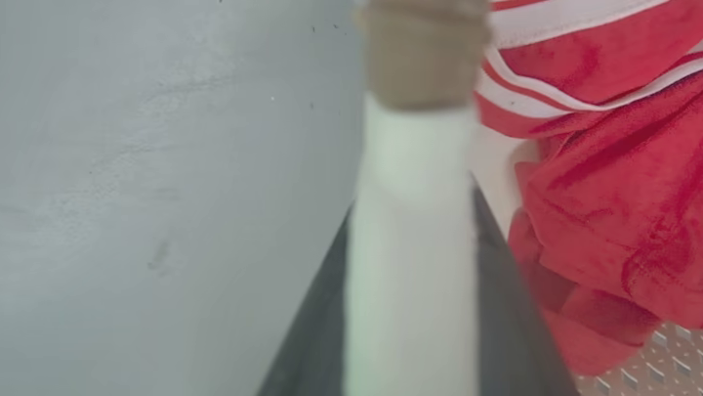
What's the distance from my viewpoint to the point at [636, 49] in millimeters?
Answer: 167 mm
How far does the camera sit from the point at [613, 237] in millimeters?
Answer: 184 mm
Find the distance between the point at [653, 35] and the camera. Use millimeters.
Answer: 165 mm
